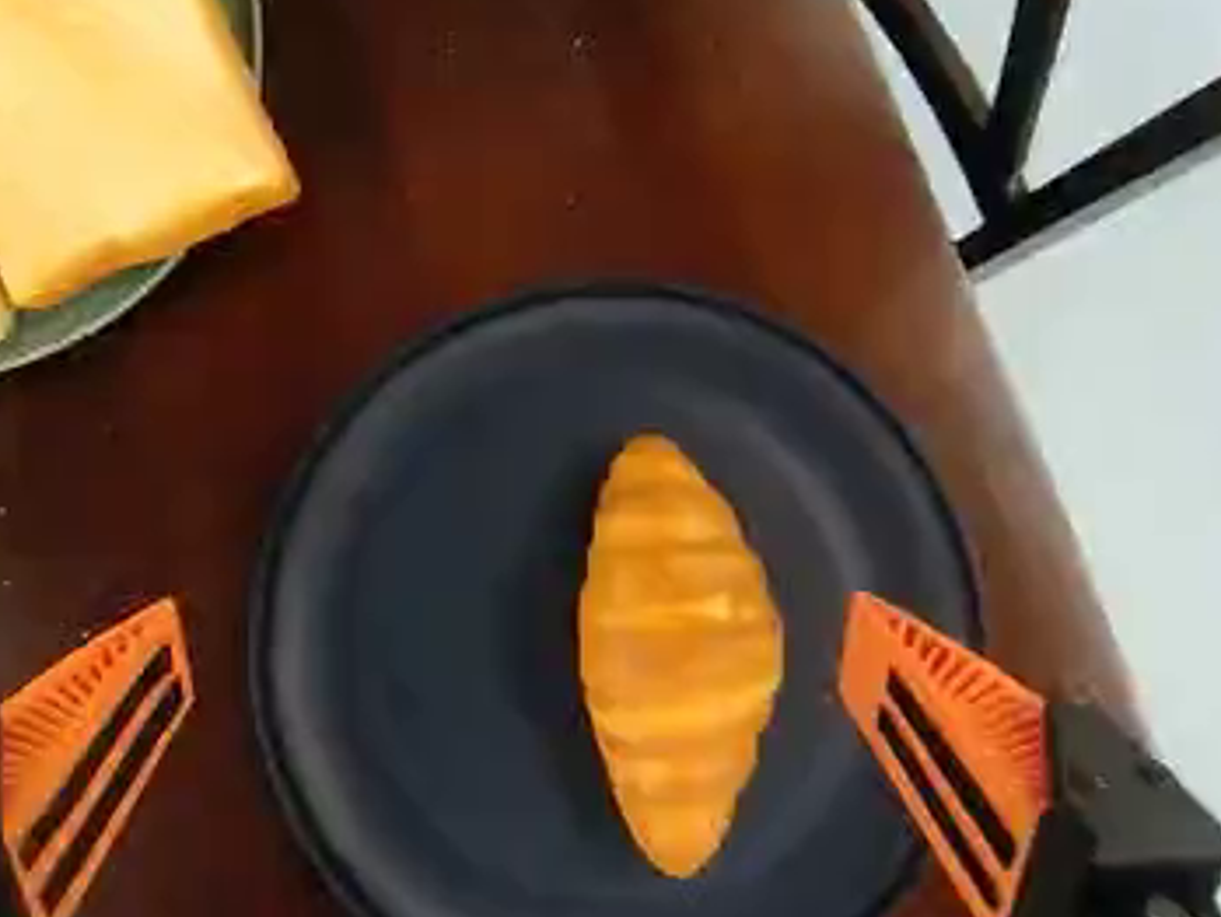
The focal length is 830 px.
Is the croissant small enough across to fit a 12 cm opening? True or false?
True

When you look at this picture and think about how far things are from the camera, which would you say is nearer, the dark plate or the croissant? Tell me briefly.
the croissant

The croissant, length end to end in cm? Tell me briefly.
around 14.2 cm

